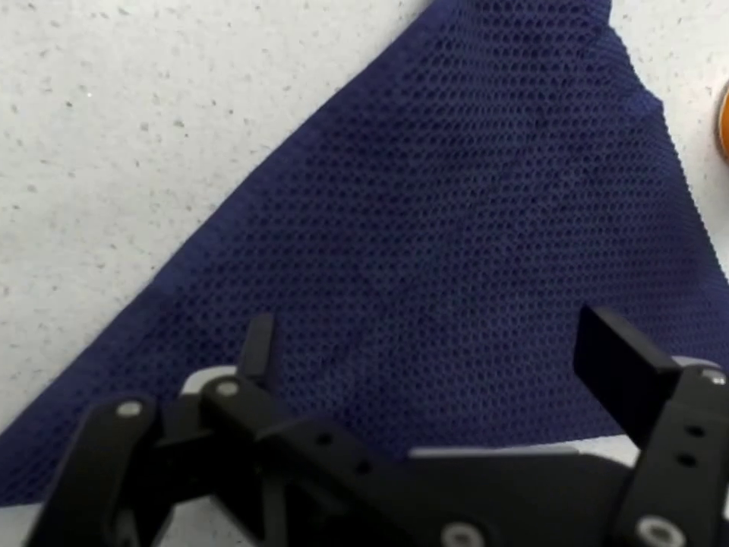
| lens-to-point (24, 247) distance | 18.8 cm |
| point (475, 189) z-depth | 25.4 cm |
| point (46, 188) distance from lens | 18.7 cm |
| nearest to cam (point (307, 337)|point (175, 148)) | point (175, 148) |
| viewer distance to point (238, 124) | 20.8 cm |
| point (53, 333) distance to camera | 19.8 cm |
